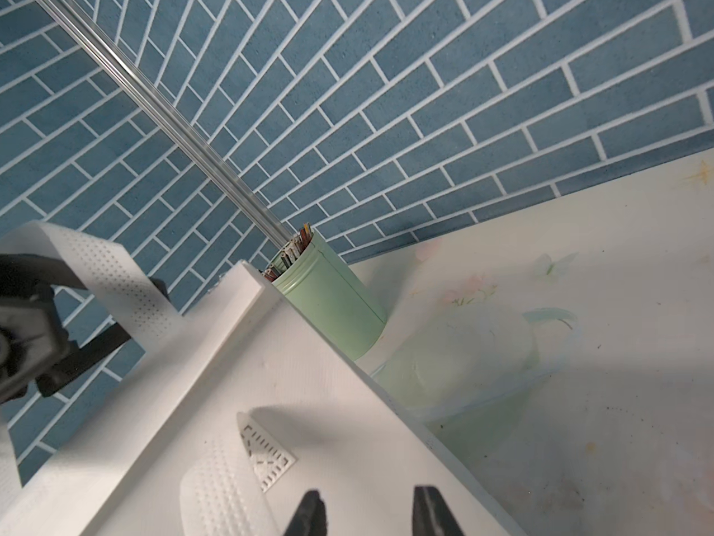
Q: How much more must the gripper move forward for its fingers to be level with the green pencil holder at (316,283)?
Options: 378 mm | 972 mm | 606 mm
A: 378 mm
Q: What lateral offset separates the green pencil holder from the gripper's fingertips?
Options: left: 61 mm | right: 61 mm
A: left: 61 mm
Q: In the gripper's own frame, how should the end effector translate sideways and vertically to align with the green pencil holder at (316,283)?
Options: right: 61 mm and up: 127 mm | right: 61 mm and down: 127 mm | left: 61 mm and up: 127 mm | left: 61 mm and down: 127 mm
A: left: 61 mm and down: 127 mm
